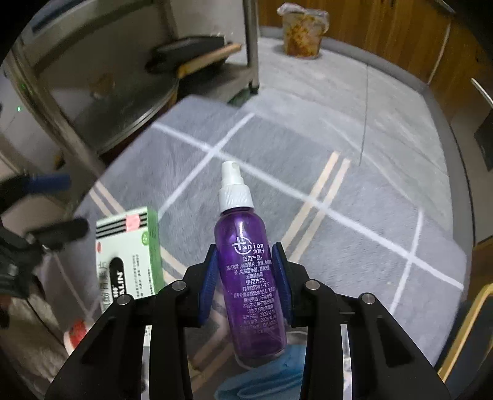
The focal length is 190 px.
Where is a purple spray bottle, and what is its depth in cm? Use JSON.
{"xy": [246, 264], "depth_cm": 9.5}
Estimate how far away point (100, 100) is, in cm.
27.3
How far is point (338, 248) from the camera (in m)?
0.151
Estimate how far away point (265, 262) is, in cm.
9.9
